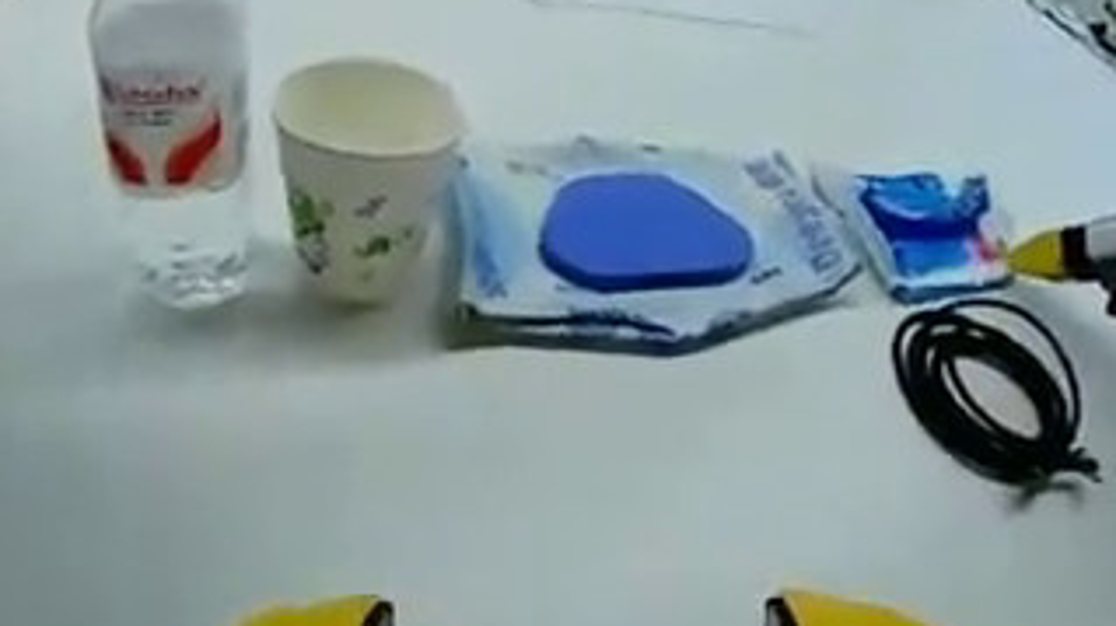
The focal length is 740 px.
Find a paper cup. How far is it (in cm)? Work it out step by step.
Location: (369, 127)
Edges: (367, 61), (367, 302)
Size in the image = 302 - 61 = 241 px
Physical size ≈ 9.4 cm
Distance = focal length * physical size / size in the image = 740 * 9.4 / 241 = 28.9 cm
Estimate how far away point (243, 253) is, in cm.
26.8
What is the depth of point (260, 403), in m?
0.244
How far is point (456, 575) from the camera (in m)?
0.218
